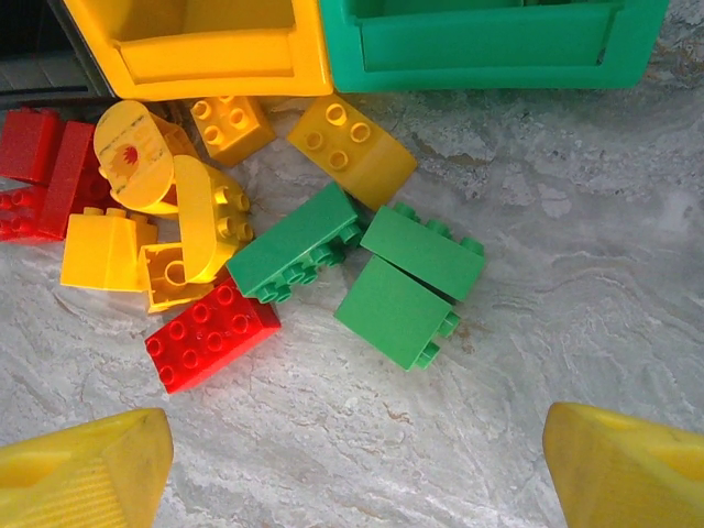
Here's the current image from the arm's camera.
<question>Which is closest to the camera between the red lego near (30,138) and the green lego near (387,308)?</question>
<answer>The green lego.</answer>
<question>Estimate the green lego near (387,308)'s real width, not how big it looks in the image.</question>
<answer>~0.04 m.</answer>
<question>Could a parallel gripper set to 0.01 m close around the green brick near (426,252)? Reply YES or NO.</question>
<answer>NO.</answer>
